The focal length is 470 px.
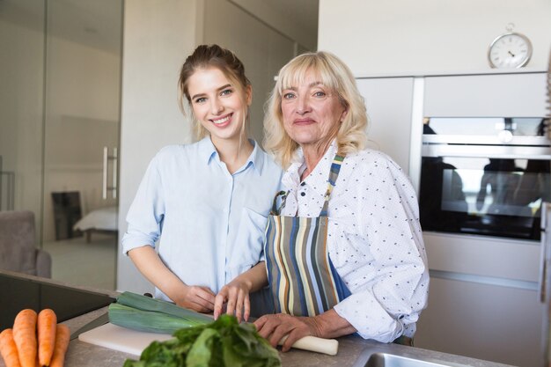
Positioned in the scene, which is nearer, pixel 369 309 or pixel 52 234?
pixel 369 309

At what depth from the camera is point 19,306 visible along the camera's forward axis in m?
1.15

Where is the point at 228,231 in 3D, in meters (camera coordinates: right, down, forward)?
(-0.13, 0.14, 1.33)

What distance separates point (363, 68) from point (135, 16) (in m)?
1.94

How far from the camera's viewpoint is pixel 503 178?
232 centimetres

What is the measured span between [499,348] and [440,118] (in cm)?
117

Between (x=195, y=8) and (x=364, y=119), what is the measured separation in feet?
8.18

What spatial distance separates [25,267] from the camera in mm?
2742

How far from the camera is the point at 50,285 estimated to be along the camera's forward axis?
136cm

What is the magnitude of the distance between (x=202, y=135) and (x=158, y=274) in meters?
0.46

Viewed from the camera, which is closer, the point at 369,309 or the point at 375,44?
the point at 369,309

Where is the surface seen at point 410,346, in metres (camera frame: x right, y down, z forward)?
(0.30, 0.37, 1.06)

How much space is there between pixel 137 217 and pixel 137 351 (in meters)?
0.55

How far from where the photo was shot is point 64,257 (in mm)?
3525

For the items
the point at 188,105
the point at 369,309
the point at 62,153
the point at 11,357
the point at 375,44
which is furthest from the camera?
the point at 62,153

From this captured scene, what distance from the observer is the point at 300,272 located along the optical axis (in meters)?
1.19

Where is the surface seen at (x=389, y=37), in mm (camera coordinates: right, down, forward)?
(632, -811, 2627)

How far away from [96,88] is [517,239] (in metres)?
3.01

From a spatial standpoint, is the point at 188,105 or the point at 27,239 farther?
the point at 27,239

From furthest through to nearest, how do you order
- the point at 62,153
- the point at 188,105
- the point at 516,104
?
the point at 62,153, the point at 516,104, the point at 188,105

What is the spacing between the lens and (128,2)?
3.66 m

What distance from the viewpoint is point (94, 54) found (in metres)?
3.57

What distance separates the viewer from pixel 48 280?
1.44 meters
